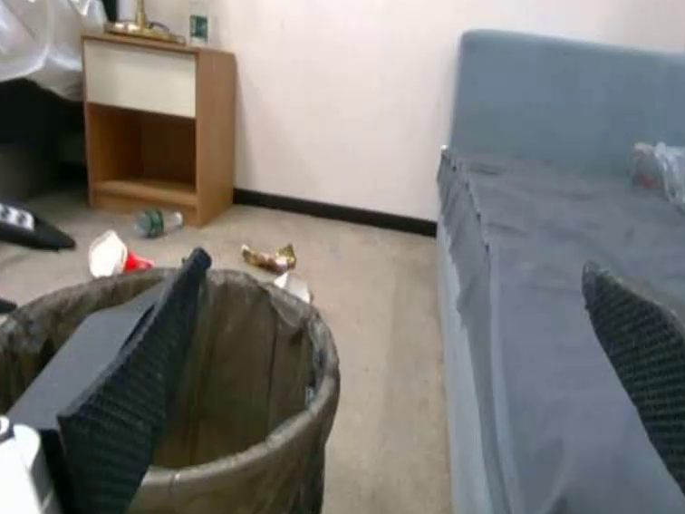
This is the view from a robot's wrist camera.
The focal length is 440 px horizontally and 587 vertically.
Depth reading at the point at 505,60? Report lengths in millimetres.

Approx. 1323 mm

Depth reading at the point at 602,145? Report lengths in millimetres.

Approx. 1299 mm

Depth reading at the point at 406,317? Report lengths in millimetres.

Approx. 1070 mm

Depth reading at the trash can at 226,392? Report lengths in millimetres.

Approx. 456 mm

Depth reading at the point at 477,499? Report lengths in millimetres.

Approx. 297 mm

